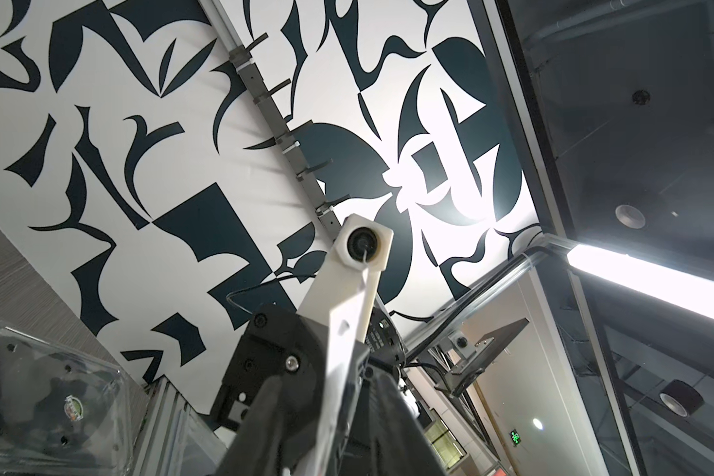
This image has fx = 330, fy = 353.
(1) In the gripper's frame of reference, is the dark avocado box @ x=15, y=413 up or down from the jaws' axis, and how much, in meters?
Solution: 0.184 meters down
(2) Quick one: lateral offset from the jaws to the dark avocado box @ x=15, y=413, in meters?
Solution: 0.265 meters left
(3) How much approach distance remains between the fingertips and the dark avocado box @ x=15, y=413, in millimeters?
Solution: 114 millimeters
